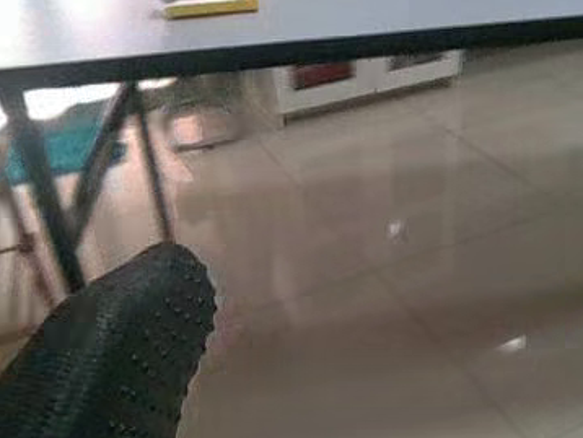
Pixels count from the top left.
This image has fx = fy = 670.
Input: If I'm looking through this camera, how far away is the point at <106, 297>?
(A) 8.0 cm (B) 13.2 cm
Output: A
Input: Determine the distance from the point at <98, 292> to the point at <145, 326>. [cm]
Output: 0.9 cm.
Input: What's the depth of the point at <145, 326> in this frame?
(A) 12.2 cm (B) 19.2 cm (C) 7.8 cm (D) 30.1 cm
Output: C
